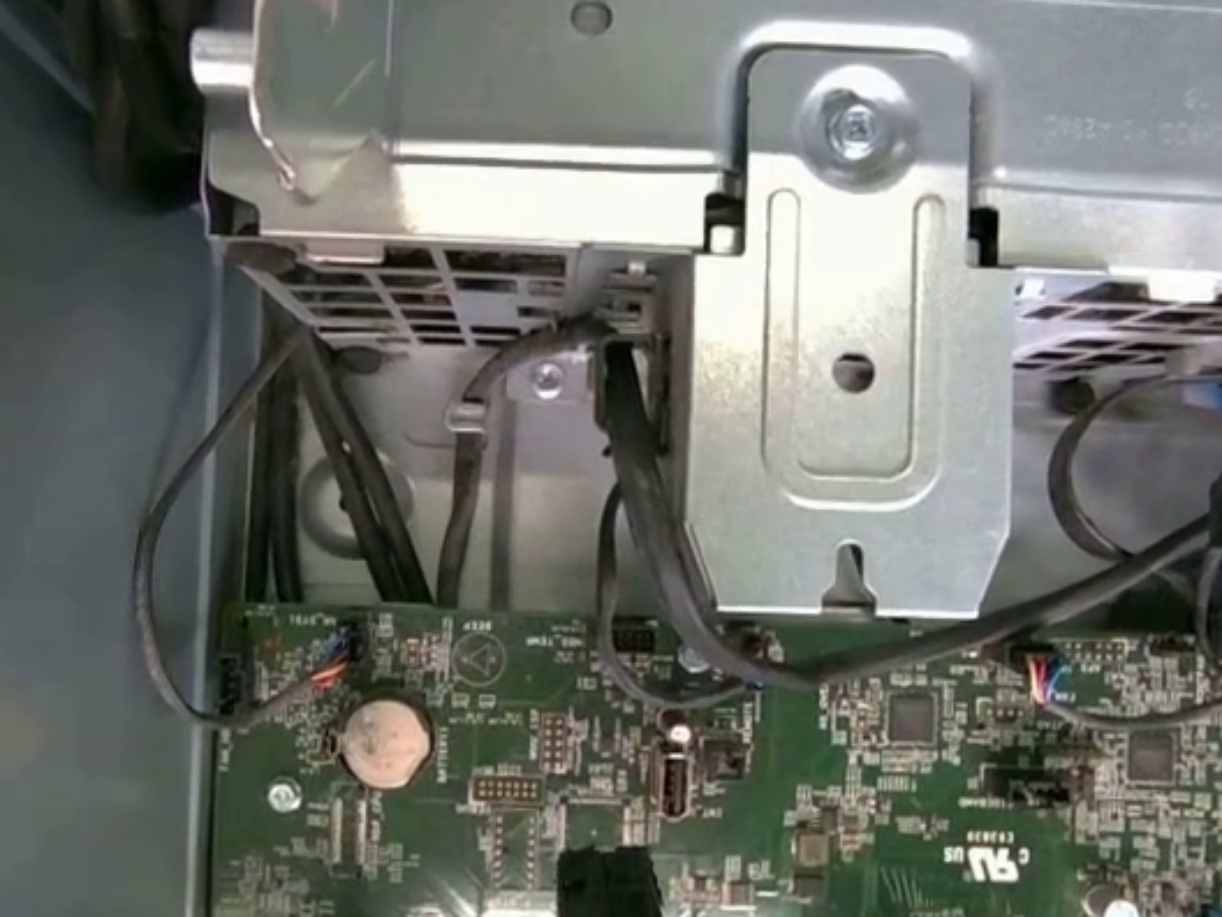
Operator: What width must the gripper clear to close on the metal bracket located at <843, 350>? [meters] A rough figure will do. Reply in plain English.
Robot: The estimated width of the metal bracket located at <843, 350> is 0.05 meters.
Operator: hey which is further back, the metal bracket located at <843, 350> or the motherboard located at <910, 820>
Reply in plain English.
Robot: Depth comparison of the metal bracket located at <843, 350> and the motherboard located at <910, 820>: the farther is the motherboard.
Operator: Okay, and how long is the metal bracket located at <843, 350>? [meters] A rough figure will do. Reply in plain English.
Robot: The estimated length of the metal bracket located at <843, 350> is 0.08 meters.
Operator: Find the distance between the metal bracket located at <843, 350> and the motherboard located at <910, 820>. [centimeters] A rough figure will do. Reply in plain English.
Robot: Measured in 3D, the distance from the metal bracket located at <843, 350> to the motherboard located at <910, 820> is 13 centimeters.
